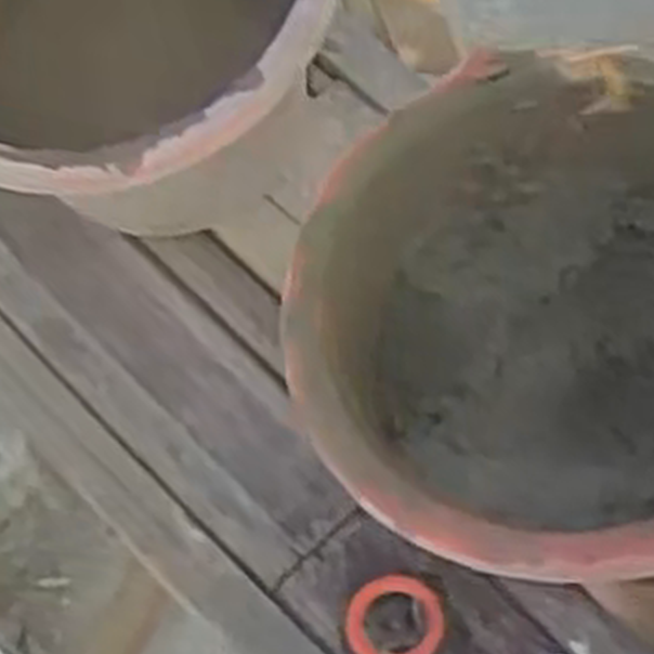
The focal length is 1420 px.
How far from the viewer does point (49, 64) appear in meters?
0.893

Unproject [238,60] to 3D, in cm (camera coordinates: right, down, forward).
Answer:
(-5.6, -17.1, 91.5)

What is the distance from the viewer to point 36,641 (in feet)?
6.918

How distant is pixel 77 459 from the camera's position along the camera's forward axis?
0.874 meters

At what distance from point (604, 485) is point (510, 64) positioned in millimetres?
218

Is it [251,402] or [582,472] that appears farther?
[251,402]

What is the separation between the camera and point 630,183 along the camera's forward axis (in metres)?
0.779

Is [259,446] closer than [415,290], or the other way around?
[415,290]

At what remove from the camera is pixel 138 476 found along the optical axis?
33.85 inches

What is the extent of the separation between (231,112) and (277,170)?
0.601 ft

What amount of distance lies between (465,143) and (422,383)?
0.423 feet

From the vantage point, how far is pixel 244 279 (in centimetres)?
89.6

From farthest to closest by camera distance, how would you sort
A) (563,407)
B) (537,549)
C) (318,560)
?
(318,560) > (563,407) > (537,549)

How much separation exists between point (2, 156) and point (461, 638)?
369 millimetres

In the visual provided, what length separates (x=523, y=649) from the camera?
2.675ft

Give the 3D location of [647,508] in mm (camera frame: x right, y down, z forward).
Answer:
(157, 89, 685)

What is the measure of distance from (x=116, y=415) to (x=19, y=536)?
1.303 metres

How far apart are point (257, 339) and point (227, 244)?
0.067 m

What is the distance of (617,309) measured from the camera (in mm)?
759

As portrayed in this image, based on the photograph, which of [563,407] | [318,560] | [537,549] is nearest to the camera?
[537,549]

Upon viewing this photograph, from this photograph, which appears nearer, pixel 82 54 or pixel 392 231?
pixel 392 231

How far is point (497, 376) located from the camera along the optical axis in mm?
746

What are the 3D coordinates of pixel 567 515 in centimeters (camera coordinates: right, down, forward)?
(11.8, 9.2, 68.7)
